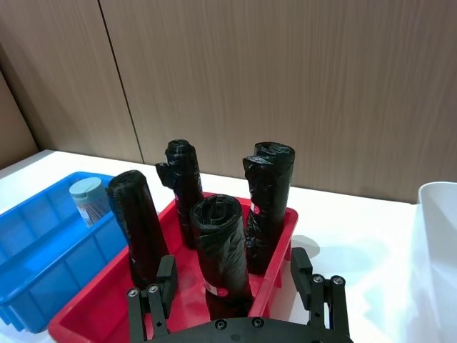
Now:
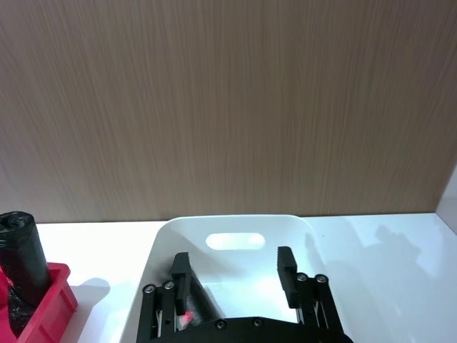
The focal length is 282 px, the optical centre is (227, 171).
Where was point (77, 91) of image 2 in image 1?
[323, 41]
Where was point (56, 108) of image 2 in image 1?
[294, 60]
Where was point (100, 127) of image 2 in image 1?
[332, 82]
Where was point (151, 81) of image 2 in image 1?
[414, 29]
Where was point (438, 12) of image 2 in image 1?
out of view
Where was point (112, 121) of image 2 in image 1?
[349, 76]
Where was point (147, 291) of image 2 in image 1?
on the gripper
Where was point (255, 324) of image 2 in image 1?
on the gripper
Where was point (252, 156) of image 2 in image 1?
out of view
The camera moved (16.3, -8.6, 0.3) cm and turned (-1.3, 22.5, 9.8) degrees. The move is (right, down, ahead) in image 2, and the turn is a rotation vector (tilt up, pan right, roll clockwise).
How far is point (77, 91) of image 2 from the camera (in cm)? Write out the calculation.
Same point in image 1: (323, 41)
Lens distortion: small
Without the rotation = (323, 41) rotated by (1.3, -22.5, -9.8) degrees = (187, 33)
Shift in x = 187 - 77 = 110 px
Pixels from centre = 187 - 227 = -40 px
Depth = (focal length * move right - pixels from centre * move ahead) / shift = (282 * 16.3 - (-40) * 0.3) / 110 = (4596.6 - (-12)) / 110 = 4608.6 / 110 = 41.9 cm
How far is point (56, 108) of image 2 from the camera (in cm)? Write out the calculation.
Same point in image 1: (294, 60)
Lens distortion: small
Without the rotation = (294, 60) rotated by (1.3, -22.5, -9.8) degrees = (162, 52)
Shift in x = 162 - 56 = 106 px
Pixels from centre = 162 - 227 = -65 px
Depth = (focal length * move right - pixels from centre * move ahead) / shift = (282 * 16.3 - (-65) * 0.3) / 106 = (4596.6 - (-19.5)) / 106 = 4616.1 / 106 = 43.5 cm
